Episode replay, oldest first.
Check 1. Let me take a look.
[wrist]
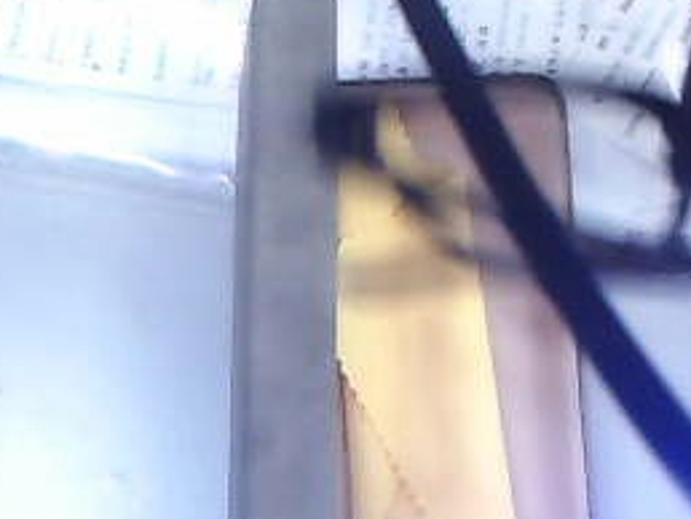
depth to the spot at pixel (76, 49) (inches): 12.5
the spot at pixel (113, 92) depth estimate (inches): 12.5
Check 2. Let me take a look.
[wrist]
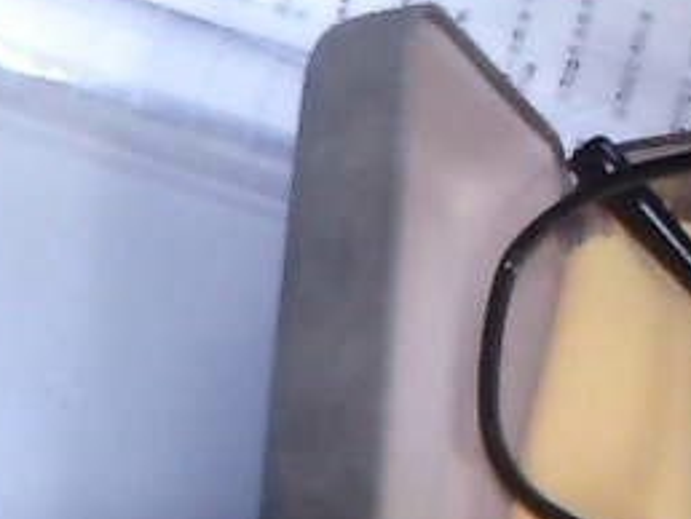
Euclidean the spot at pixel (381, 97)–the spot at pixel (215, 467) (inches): 2.8
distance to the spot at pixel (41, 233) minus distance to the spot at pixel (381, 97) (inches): 1.8
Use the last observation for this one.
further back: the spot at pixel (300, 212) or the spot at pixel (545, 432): spot at pixel (545, 432)
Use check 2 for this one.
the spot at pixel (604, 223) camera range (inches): 7.7
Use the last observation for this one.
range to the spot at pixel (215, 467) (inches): 7.5
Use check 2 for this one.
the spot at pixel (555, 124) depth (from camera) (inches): 8.3
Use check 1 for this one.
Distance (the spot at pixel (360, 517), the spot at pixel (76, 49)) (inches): 5.6
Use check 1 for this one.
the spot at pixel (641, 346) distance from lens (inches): 11.8
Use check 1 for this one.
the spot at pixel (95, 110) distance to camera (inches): 12.5
